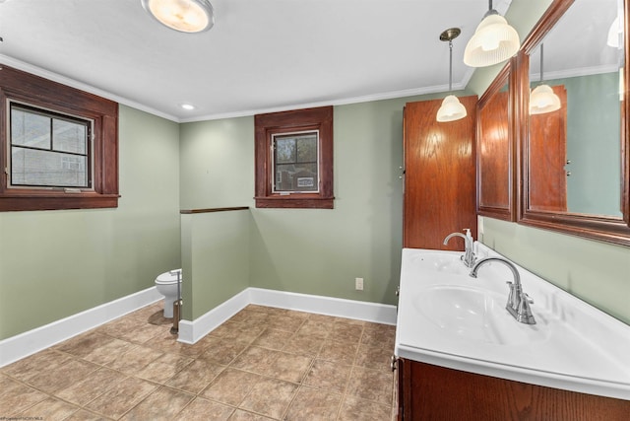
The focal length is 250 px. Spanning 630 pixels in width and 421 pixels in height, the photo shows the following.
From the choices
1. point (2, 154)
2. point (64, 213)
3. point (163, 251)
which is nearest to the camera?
point (2, 154)

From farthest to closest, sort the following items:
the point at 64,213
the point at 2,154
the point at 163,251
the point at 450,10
the point at 163,251 → the point at 64,213 → the point at 2,154 → the point at 450,10

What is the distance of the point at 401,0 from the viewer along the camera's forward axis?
4.50ft

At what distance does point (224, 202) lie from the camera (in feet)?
10.4

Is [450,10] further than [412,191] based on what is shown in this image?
No

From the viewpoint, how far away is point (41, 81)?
2074 mm

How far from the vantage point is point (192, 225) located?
2215 mm

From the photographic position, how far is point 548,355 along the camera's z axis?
66 centimetres

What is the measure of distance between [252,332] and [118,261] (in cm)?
162

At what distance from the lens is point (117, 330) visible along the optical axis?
2.39 meters

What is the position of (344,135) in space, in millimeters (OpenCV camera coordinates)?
(308, -793, 2699)

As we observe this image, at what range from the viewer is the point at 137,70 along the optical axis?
6.86 feet

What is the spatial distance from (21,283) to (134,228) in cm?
95

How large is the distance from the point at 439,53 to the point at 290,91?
130 cm

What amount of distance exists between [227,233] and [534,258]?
2462 mm

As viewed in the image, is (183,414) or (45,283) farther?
(45,283)

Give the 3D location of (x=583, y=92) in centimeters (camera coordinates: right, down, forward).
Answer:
(88, -39, 83)

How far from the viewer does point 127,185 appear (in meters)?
2.74

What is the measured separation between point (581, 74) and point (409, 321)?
3.25 feet

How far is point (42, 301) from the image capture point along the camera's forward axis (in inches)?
83.5

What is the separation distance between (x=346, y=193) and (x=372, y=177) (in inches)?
12.6

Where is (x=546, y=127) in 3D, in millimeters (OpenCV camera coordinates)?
(922, -329, 1012)
